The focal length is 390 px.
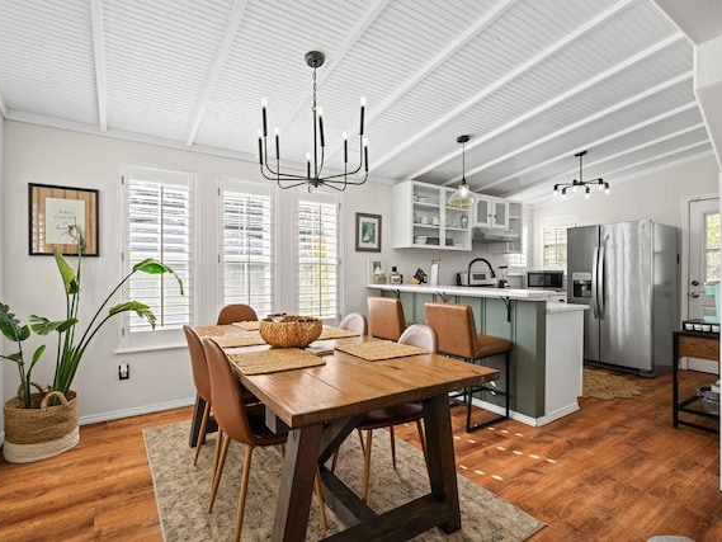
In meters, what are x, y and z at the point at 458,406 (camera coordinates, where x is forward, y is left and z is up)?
(3.58, -0.88, -1.23)

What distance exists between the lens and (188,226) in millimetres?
3488

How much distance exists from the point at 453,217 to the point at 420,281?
1054mm

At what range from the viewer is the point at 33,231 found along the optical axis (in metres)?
2.85

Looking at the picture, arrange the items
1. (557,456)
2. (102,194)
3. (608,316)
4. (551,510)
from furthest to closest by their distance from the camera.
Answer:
(608,316) > (102,194) > (557,456) > (551,510)

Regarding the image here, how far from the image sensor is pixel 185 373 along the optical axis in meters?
3.51

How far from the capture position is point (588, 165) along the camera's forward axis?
197 inches

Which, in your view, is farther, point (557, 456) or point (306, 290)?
point (306, 290)

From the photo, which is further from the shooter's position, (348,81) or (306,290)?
(306,290)

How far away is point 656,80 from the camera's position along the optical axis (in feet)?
10.1

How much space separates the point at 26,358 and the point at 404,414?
2.87 meters

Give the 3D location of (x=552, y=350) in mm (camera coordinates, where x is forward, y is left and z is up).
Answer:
(3249, -1569, -656)

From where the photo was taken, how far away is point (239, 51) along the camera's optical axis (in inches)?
92.6

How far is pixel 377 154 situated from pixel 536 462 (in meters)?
3.05

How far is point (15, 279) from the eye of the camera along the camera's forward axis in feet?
9.21

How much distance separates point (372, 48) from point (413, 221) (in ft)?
8.09

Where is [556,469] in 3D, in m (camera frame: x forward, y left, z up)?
(2.46, -1.21, -1.23)

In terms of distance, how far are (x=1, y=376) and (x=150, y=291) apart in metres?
1.13

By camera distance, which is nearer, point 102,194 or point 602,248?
point 102,194

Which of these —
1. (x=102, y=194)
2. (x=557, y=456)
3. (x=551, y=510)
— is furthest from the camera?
(x=102, y=194)

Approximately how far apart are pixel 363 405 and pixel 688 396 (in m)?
4.16

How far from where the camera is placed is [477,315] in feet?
12.0

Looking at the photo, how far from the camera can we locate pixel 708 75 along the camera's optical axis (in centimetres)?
165
